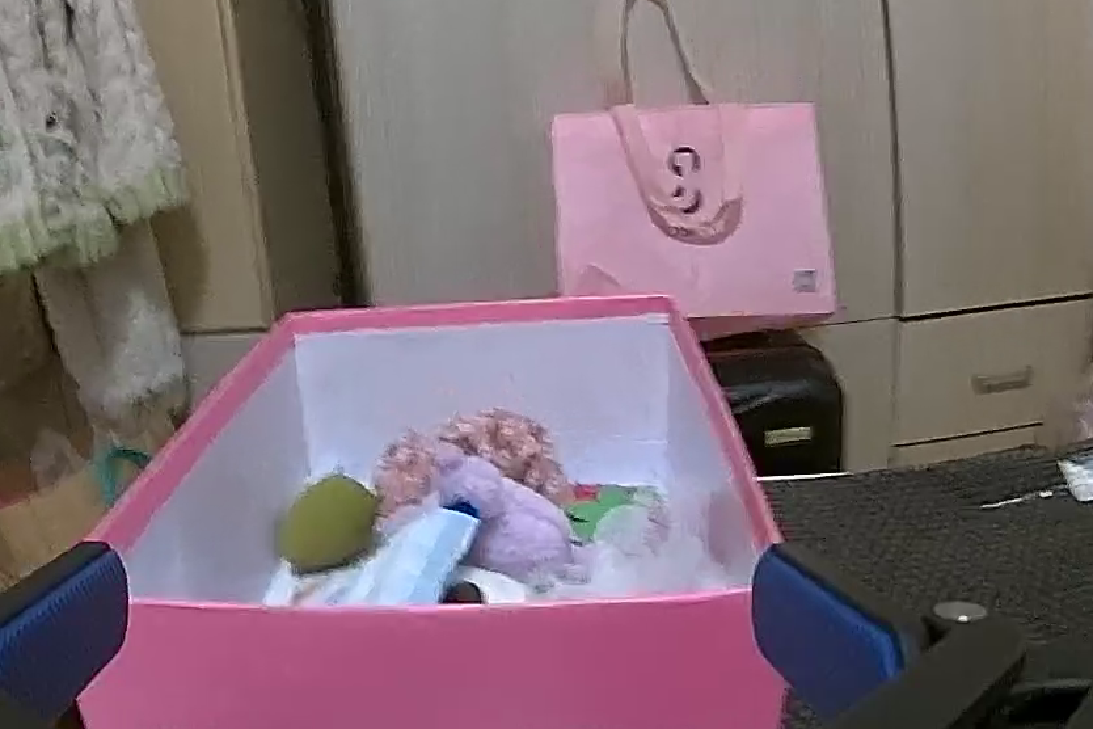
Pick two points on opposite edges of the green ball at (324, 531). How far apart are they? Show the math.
Physical size ≈ 5.3 cm
Opposite edges: (292, 566), (366, 486)
Apparent size = sqrt((366 - 292)^2 + (566 - 486)^2) = 109 px
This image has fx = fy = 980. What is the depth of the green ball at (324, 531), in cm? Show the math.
Distance = focal length * physical size / apparent size = 980 * 5.3 / 109 = 47.7 cm
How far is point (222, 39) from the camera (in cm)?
129.1
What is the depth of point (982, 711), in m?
0.074
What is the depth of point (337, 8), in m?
1.166
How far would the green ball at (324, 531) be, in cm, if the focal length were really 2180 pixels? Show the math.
Distance = focal length * physical size / apparent size = 2180 * 5.3 / 109 = 106.0 cm
